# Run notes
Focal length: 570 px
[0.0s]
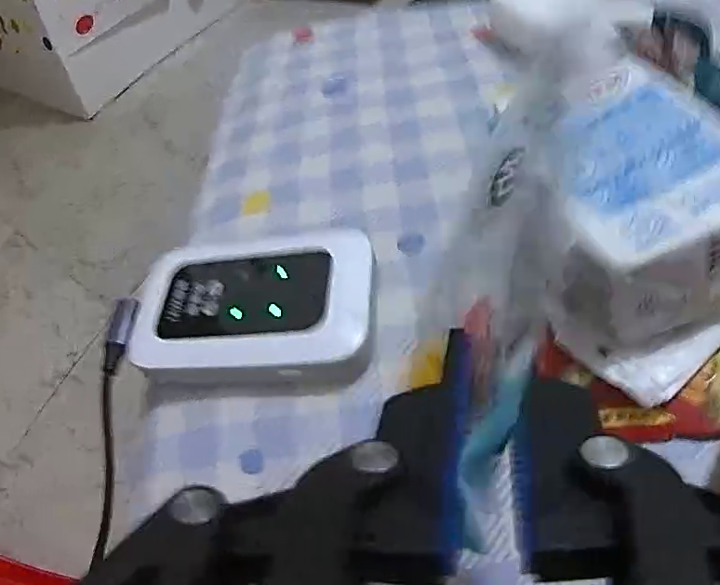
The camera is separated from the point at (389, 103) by 29.5 cm.
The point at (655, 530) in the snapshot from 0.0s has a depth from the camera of 6.1 cm.
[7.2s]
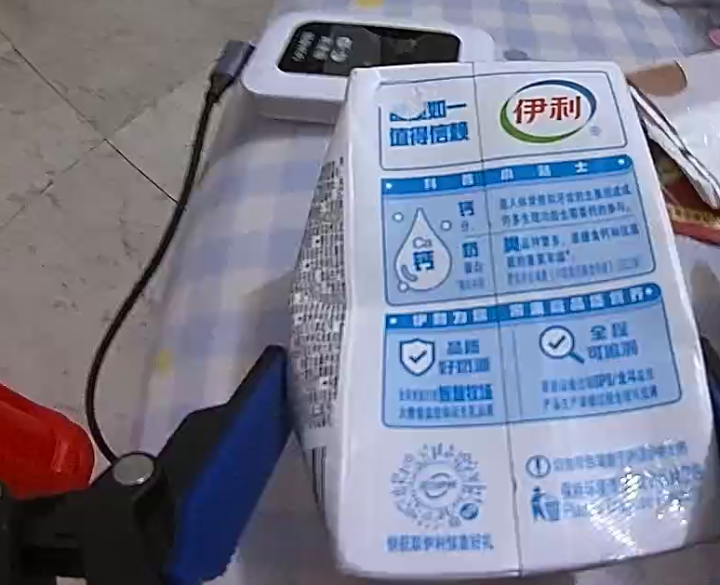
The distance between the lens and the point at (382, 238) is 11.1 cm.
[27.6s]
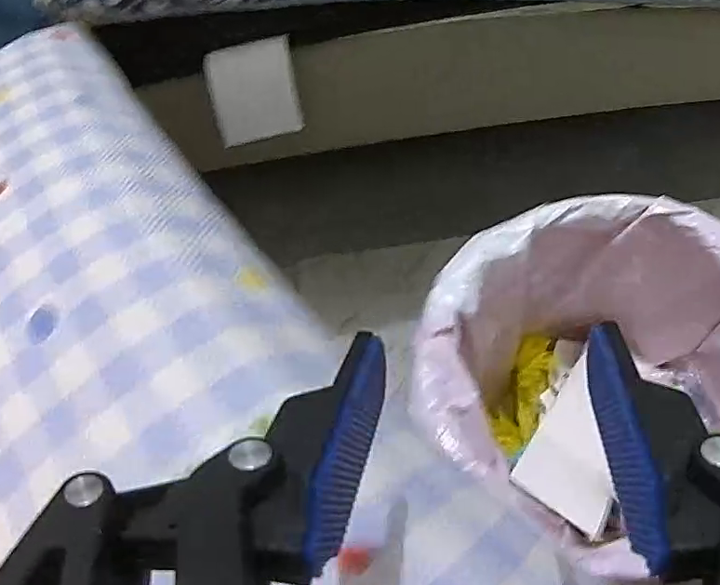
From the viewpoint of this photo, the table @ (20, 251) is 22.1 cm away.
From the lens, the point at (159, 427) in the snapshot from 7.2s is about 16.5 cm away.
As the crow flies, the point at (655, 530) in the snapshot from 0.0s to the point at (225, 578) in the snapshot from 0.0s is 5.7 cm.
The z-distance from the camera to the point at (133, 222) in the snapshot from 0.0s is 99.1 cm.
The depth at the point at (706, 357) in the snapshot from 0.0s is 15.5 cm.
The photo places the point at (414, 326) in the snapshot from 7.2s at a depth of 10.3 cm.
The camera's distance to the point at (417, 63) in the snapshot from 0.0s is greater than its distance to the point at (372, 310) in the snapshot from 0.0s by 11.5 cm.
